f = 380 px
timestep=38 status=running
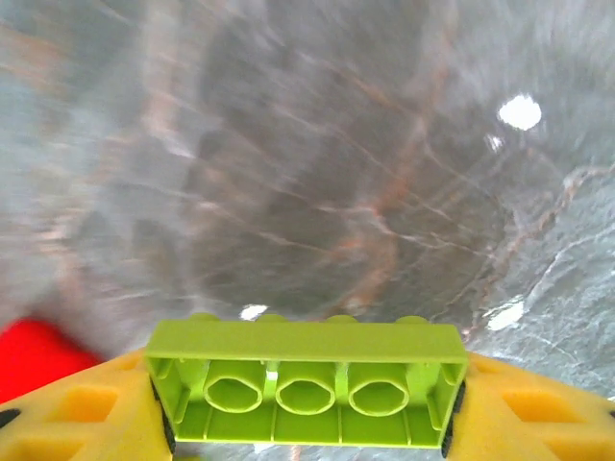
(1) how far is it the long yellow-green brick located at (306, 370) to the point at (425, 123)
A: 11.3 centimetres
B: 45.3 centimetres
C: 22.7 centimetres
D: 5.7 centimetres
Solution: D
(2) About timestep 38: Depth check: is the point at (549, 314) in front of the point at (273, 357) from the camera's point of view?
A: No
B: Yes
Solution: A
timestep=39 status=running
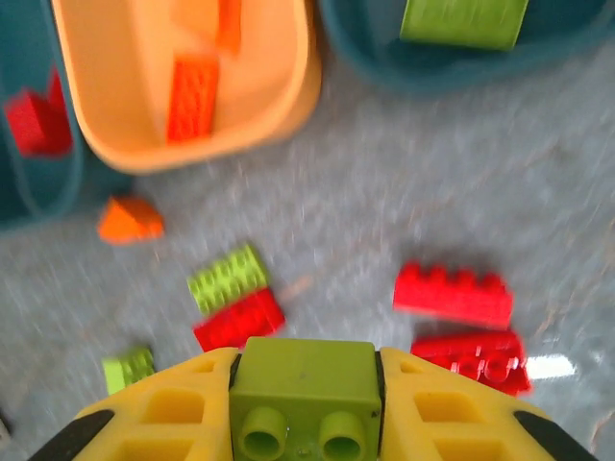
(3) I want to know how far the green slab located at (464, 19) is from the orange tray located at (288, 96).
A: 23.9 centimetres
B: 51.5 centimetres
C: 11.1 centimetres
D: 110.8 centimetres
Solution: C
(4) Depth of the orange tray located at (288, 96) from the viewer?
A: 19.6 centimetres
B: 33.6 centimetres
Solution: A
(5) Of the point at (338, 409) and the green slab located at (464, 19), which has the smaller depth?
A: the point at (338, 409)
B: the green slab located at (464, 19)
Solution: A
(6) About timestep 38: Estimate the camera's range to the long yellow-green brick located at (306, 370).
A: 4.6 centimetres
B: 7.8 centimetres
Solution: B
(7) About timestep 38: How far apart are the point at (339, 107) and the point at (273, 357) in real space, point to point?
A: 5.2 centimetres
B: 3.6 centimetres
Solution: A
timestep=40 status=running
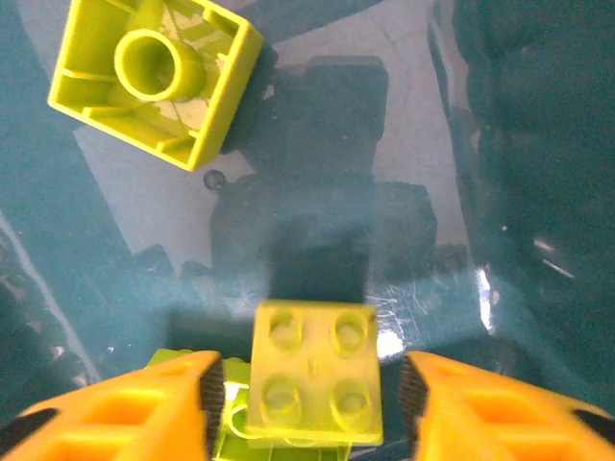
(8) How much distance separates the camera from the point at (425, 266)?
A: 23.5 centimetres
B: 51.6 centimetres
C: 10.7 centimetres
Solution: C
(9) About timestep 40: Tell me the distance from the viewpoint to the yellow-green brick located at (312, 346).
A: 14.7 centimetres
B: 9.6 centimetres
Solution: B
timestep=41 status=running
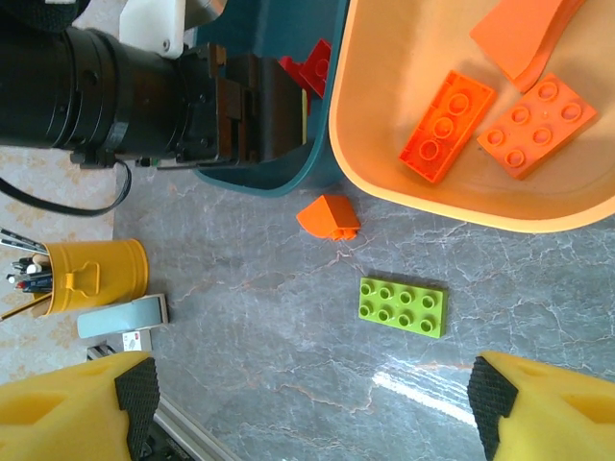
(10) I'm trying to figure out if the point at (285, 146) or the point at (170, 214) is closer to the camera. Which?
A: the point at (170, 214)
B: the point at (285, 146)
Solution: B
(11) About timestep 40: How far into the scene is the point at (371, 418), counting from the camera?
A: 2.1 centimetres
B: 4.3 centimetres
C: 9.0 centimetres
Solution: C
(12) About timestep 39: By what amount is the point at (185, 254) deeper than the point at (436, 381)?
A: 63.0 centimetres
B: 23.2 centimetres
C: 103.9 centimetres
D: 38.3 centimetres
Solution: B
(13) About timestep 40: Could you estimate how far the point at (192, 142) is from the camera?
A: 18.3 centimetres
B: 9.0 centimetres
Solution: B
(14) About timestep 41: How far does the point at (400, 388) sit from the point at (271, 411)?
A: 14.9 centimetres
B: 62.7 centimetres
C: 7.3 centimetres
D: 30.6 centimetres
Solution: A
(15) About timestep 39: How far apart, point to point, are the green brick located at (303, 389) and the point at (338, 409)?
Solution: 0.8 centimetres
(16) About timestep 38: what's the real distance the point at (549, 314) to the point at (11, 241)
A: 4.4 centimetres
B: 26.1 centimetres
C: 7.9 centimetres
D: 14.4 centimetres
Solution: D
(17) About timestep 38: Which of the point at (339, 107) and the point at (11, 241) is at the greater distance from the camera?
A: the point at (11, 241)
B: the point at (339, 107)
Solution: A
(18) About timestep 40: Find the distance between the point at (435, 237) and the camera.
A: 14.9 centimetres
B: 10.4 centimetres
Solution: B
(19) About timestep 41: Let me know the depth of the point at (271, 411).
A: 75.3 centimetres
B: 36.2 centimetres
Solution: B
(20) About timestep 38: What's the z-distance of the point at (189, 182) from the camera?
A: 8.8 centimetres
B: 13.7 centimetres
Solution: A
